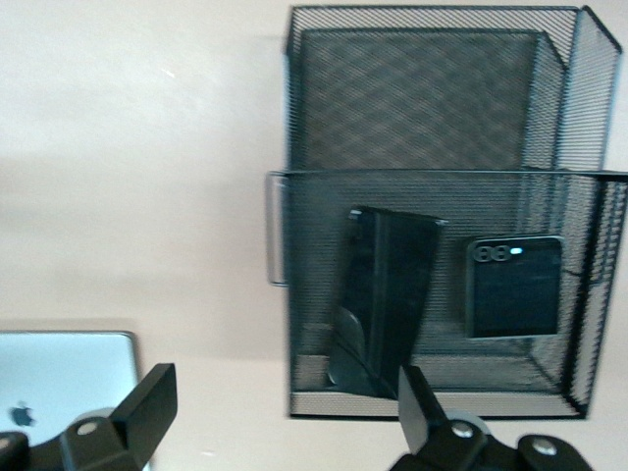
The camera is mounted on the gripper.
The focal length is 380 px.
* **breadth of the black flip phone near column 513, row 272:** 7.2 cm
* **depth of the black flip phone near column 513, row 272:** 29.0 cm
